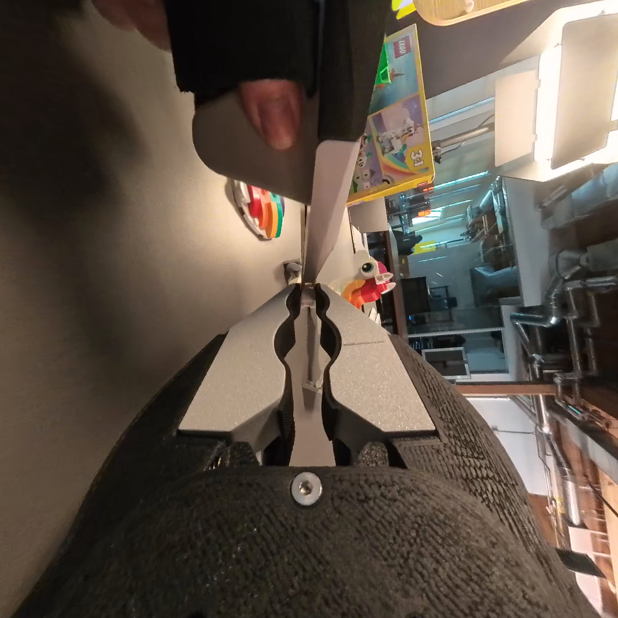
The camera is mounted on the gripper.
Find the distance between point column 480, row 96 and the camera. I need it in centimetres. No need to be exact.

387

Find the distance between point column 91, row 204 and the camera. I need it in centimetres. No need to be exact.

9

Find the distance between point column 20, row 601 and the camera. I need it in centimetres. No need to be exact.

7

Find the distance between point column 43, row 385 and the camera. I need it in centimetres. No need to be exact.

7

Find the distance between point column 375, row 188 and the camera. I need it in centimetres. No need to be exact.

39

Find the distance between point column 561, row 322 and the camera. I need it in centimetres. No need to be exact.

414

